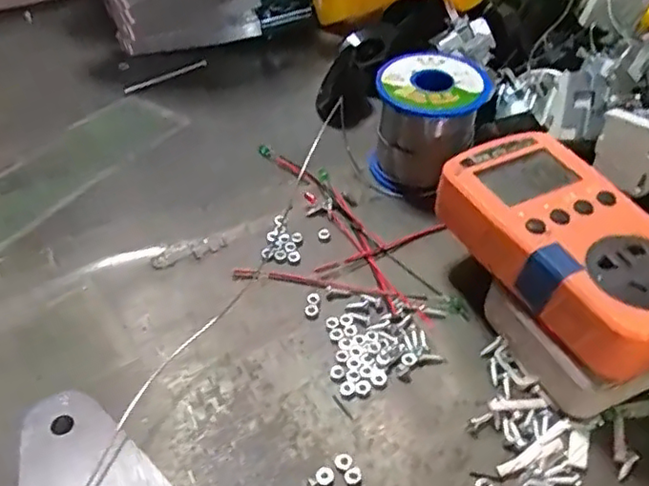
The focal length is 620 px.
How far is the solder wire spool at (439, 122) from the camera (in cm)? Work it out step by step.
Edges: (429, 51), (429, 191)
Real span ~ 8.7 cm
Apparent span = 191 - 51 = 140 px
Distance from the camera = focal length * real span / apparent span = 620 * 8.7 / 140 = 38.5 cm
